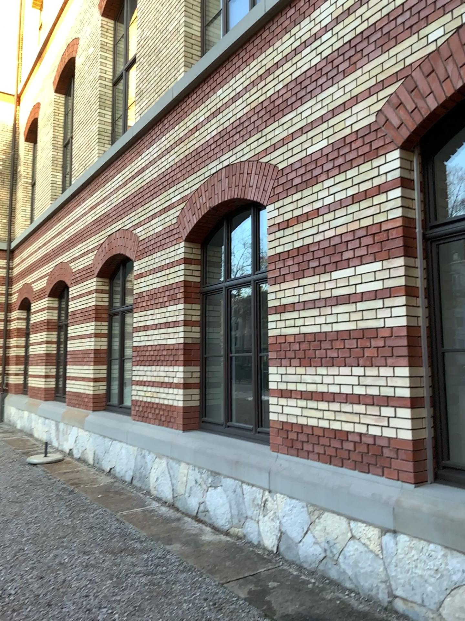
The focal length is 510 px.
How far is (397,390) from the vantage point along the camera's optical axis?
365 centimetres

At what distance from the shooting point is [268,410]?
4773 millimetres

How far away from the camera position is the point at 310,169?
4473 mm

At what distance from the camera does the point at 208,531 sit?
490 cm

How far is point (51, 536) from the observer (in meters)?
4.75

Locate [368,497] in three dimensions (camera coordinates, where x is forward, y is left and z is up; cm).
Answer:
(362, -96, -136)

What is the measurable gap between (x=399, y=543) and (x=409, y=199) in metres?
2.38

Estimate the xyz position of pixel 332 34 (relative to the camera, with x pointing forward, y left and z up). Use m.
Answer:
(4.37, -0.85, 2.29)

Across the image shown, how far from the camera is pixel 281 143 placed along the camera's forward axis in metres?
4.83

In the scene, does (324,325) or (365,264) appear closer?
(365,264)

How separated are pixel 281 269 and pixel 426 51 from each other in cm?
207

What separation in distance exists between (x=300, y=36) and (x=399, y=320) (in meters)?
2.80

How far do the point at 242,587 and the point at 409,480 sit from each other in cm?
146

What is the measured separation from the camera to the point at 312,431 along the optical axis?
4250 millimetres

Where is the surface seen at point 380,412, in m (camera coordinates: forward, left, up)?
(3.73, -1.08, -0.79)

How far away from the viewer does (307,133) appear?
453cm

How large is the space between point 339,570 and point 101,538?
7.24ft

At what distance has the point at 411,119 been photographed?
11.8ft

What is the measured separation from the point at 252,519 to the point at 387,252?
2.67 metres

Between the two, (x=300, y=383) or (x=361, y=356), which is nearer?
(x=361, y=356)
